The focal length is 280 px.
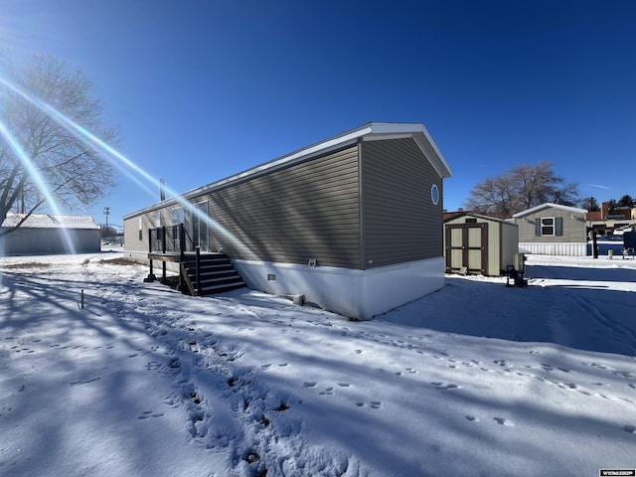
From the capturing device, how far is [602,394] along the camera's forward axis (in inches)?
118

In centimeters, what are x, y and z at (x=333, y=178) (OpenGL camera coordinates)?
(35, 138, -650)

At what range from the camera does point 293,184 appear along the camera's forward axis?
290 inches

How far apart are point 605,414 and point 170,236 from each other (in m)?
14.8

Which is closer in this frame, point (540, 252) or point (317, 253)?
point (317, 253)

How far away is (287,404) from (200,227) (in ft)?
32.9

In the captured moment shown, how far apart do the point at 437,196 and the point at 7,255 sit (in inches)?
1441

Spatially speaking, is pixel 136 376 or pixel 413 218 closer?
pixel 136 376

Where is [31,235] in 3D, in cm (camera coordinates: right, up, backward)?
(-2962, 36, -2933)

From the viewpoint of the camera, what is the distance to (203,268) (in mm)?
8680

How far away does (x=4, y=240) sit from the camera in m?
27.7

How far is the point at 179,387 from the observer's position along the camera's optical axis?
312cm

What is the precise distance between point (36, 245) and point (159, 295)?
110 ft

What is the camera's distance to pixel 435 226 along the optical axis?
9742 millimetres

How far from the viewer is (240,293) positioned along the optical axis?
816 cm

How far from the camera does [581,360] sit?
12.8 feet

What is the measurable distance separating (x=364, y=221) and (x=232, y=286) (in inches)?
188

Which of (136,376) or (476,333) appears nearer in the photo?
(136,376)

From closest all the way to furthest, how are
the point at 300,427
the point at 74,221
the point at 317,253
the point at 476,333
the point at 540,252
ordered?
the point at 300,427, the point at 476,333, the point at 317,253, the point at 540,252, the point at 74,221

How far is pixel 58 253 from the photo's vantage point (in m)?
29.0

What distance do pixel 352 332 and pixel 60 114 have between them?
16627 millimetres

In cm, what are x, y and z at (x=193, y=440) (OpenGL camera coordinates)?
(-100, -162, -228)

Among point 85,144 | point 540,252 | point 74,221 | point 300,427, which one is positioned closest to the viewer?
point 300,427
